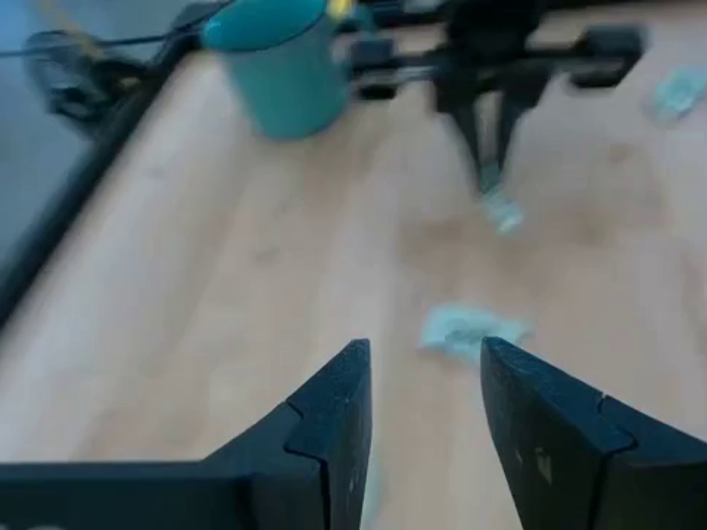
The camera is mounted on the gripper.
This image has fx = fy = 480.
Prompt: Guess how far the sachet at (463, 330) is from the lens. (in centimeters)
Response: Roughly 29.6 cm.

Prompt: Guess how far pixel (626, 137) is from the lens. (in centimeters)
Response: Roughly 36.8 cm.

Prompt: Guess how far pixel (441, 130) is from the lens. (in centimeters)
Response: Roughly 42.0 cm.

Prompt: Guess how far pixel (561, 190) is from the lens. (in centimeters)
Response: Roughly 34.8 cm.

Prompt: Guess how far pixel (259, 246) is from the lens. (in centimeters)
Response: Roughly 38.1 cm.

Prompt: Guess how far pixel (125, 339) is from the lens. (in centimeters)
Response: Roughly 35.1 cm.

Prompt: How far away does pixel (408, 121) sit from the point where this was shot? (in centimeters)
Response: Roughly 43.7 cm.

